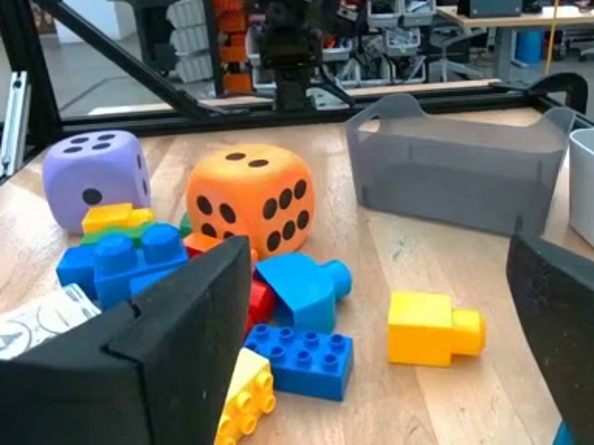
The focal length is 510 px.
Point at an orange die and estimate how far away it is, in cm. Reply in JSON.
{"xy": [248, 205], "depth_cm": 37.9}
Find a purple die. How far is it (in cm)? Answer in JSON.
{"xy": [98, 174], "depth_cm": 45.0}
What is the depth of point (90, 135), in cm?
48.9
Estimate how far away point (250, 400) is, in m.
0.261
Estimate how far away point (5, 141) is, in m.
0.636
